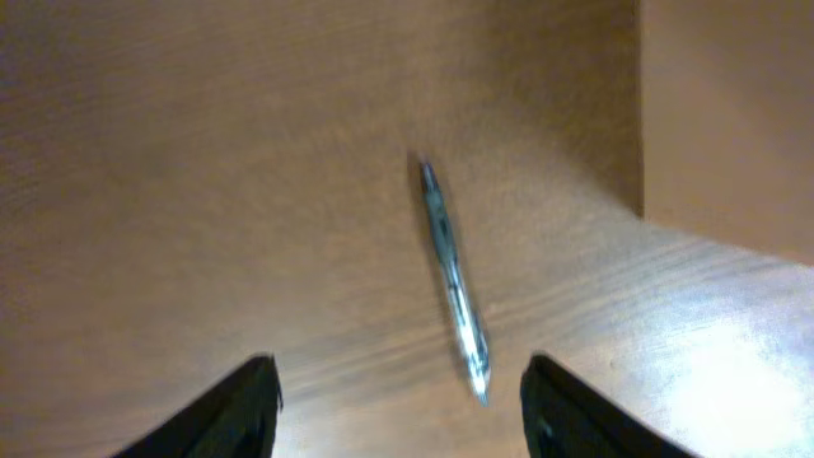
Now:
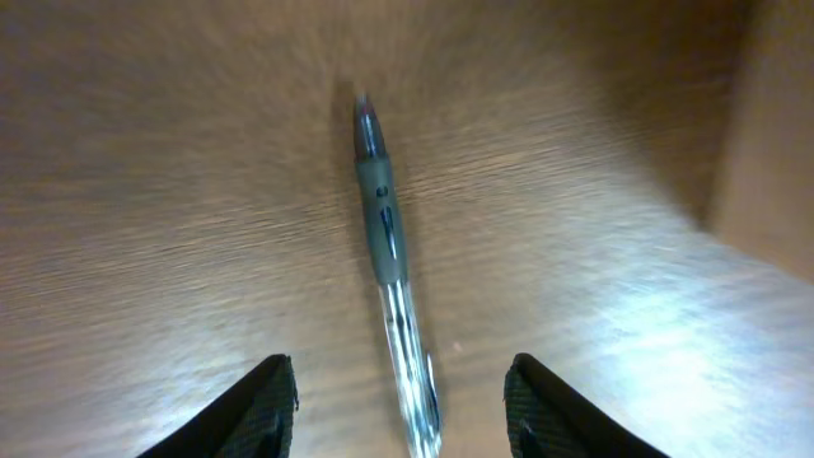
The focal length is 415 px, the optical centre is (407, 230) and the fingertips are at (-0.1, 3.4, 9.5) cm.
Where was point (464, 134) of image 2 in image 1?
[482, 173]
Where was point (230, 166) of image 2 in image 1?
[350, 204]
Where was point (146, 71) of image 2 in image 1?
[307, 159]
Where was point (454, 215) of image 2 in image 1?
[481, 221]
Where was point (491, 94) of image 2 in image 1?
[495, 150]
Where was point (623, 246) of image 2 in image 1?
[592, 231]
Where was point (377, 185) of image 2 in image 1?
[435, 206]
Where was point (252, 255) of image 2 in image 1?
[362, 256]
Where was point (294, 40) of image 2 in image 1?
[385, 134]
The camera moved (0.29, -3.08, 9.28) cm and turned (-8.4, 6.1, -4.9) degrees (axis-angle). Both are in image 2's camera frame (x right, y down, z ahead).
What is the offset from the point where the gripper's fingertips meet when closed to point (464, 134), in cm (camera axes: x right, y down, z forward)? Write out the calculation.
Same point in image 1: (482, 173)
Lens distortion: small
With the camera's turn undone = (482, 173) rotated by (8.4, -6.1, 4.9) degrees = (446, 116)
Parallax in x = 446 - 464 = -18 px
Pixels from centre = 446 - 407 = 39 px
Depth = (focal length * move right - pixels from centre * move ahead) / parallax = (415 * 0.29 - 39 * 9.28) / (-18) = (120.35 - 361.92) / (-18) = -241.57 / (-18) = 13.4 cm
Right of the camera = (x - centre x) * depth / focal length = (464 - 407) * 13.4 / 415 = 1.8 cm
Down from the camera = (y - centre y) * depth / focal length = (134 - 230) * 13.4 / 415 = -3.1 cm
From the fingertips = (right, down, depth) - fingertips = (1.8, -3.1, 13.4) - (-0.1, 3.4, 9.5) = (1.9, -6.5, 3.9) cm
Between the fingers? no
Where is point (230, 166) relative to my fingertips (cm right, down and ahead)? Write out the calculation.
Same point in image 1: (350, 204)
Lens distortion: small
With the camera's turn undone = (350, 204) rotated by (8.4, -6.1, 4.9) degrees = (308, 134)
Parallax in x = 308 - 230 = 78 px
Pixels from centre = 308 - 407 = -99 px
Depth = (focal length * move right - pixels from centre * move ahead) / parallax = (415 * 0.29 - (-99) * 9.28) / 78 = (120.35 - (-918.72)) / 78 = 1039.07 / 78 = 13.3 cm
Right of the camera = (x - centre x) * depth / focal length = (230 - 407) * 13.3 / 415 = -5.7 cm
Down from the camera = (y - centre y) * depth / focal length = (166 - 230) * 13.3 / 415 = -2.1 cm
From the fingertips = (right, down, depth) - fingertips = (-5.7, -2.1, 13.3) - (-0.1, 3.4, 9.5) = (-5.6, -5.5, 3.8) cm
Between the fingers? no
